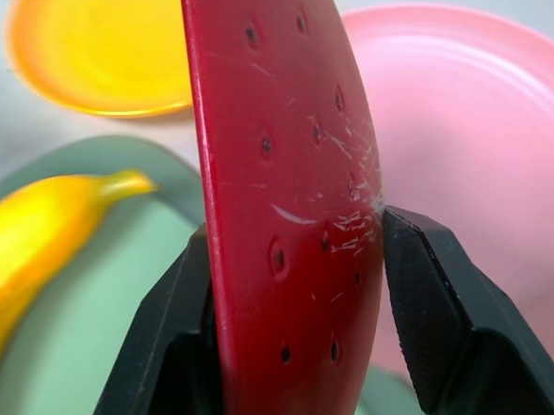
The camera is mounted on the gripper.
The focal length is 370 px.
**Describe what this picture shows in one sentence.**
A black gripper holds a shiny red toy piece with dark seed-like spots, resembling a watermelon slice, above a table with green, pink and yellow-orange dishes and a yellow toy banana.

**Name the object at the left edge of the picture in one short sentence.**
It is a yellow toy banana.

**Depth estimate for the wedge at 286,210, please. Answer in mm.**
The estimated depth of the wedge at 286,210 from the camera is 67 millimeters.

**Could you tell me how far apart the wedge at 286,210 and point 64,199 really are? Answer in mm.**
Straight-line distance, the wedge at 286,210 to point 64,199: 149 millimeters.

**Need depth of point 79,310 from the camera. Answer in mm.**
Point 79,310 lies at roughly 186 millimeters from the camera.

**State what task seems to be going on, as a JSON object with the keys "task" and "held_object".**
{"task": "moving toy food among colored dishes", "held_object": "red toy watermelon slice"}

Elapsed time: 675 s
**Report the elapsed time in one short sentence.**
The elapsed time is 675 s.

